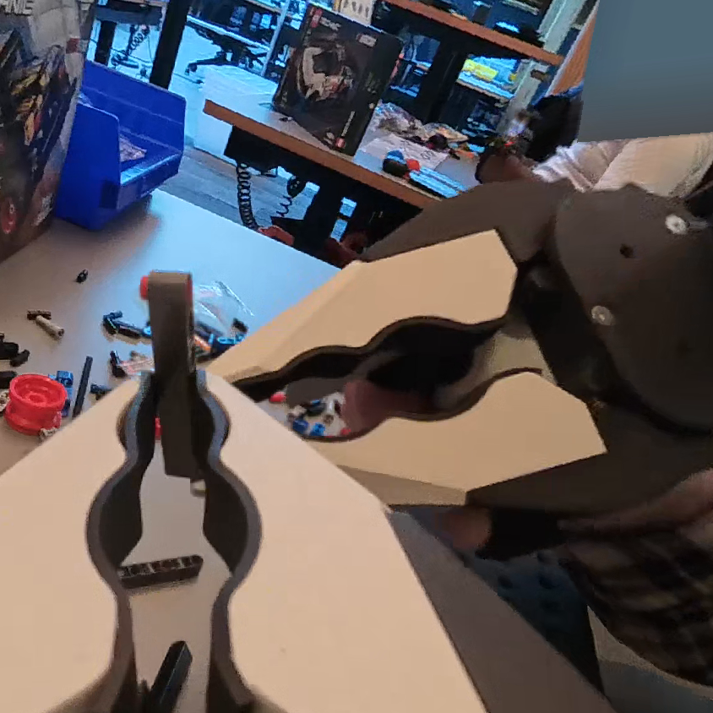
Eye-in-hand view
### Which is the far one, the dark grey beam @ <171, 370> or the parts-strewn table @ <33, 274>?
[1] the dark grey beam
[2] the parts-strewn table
2

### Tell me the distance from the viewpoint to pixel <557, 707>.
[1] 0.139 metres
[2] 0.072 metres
2

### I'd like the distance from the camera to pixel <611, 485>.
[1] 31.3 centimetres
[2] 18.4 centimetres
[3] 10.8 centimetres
2

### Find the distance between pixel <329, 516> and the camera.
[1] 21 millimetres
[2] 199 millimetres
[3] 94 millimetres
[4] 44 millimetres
3

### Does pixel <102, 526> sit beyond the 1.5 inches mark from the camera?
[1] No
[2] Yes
2

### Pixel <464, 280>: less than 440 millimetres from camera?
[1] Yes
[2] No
1

